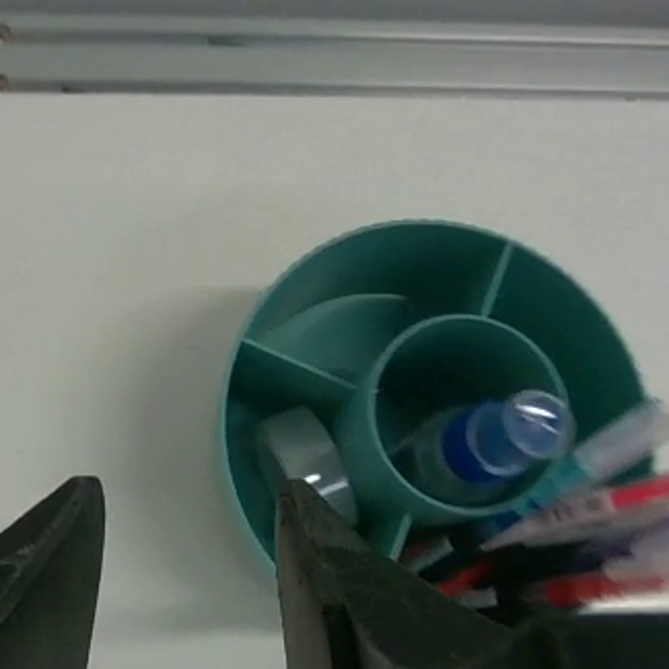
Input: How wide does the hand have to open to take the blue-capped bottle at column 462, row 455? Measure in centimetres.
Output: I'd estimate 2.5 centimetres.
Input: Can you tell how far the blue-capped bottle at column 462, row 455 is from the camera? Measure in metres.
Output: Looks like 0.229 metres.
